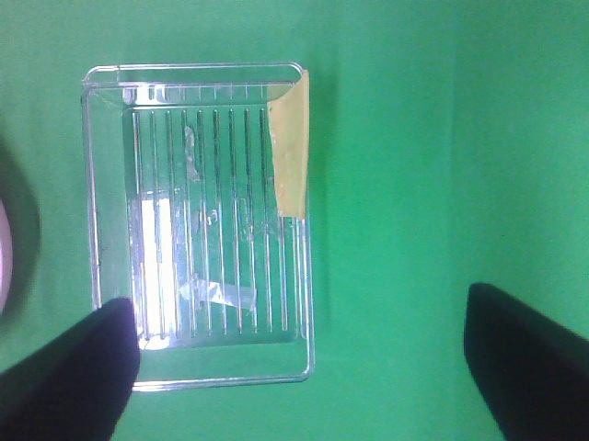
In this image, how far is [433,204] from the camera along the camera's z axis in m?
0.336

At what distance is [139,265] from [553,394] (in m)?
0.290

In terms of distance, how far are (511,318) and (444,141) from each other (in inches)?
10.00

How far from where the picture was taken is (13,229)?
0.324m

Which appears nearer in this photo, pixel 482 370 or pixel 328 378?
pixel 482 370

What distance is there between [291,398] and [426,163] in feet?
0.653

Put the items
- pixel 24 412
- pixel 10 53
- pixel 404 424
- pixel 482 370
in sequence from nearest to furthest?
pixel 24 412 → pixel 482 370 → pixel 10 53 → pixel 404 424

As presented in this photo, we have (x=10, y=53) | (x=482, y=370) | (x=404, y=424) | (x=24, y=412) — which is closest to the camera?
(x=24, y=412)

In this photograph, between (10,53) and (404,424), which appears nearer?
(10,53)

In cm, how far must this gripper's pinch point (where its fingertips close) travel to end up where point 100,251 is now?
20.9

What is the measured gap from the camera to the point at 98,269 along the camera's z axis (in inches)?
11.29

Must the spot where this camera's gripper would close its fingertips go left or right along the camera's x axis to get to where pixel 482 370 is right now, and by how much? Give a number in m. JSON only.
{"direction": "right", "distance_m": 0.045}

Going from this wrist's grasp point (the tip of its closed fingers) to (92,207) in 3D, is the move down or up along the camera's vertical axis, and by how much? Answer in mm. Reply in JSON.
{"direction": "up", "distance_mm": 29}

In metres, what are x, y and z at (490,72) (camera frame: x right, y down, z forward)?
(0.141, -0.094, 0.333)

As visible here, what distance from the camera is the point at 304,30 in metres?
0.325

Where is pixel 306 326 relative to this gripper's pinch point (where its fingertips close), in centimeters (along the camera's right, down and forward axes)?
(0.9, 5.9, 21.6)

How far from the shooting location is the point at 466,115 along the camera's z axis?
33.4 cm

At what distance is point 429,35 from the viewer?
1.080 feet

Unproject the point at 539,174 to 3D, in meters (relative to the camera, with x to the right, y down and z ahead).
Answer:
(0.179, -0.021, 0.338)

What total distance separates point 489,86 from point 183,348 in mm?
290

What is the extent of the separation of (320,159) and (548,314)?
0.205 m

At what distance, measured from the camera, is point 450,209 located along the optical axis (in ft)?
1.106

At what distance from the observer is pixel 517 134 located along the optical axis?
0.336 m

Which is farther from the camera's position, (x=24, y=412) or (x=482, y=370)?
(x=482, y=370)

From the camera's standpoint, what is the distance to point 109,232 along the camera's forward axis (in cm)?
32.7

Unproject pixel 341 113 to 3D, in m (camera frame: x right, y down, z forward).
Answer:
(0.034, -0.065, 0.329)

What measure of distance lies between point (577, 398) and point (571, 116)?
12.48 inches
